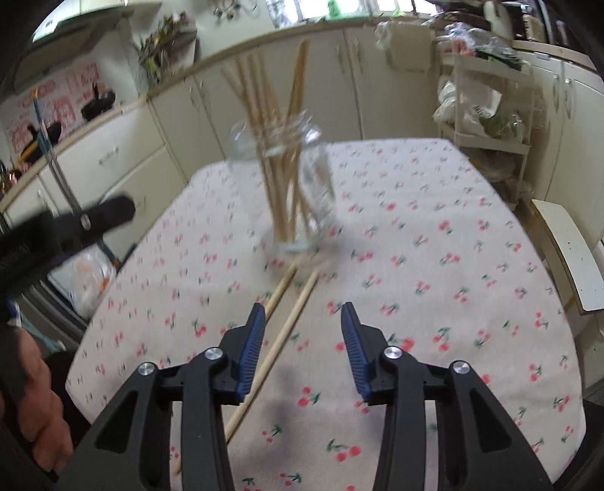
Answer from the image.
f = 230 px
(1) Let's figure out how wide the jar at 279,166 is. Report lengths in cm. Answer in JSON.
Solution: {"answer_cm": 7.6}
